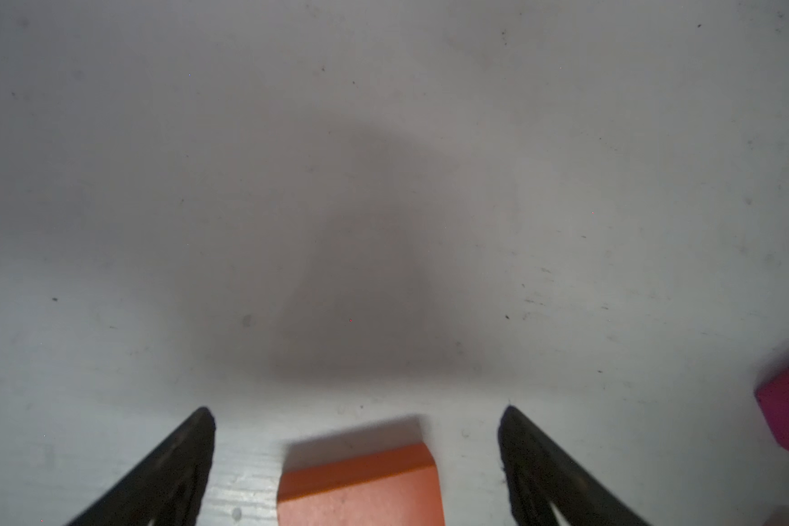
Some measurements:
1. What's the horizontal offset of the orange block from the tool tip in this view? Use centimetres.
0.3 centimetres to the right
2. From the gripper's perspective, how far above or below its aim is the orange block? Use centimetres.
3.5 centimetres down
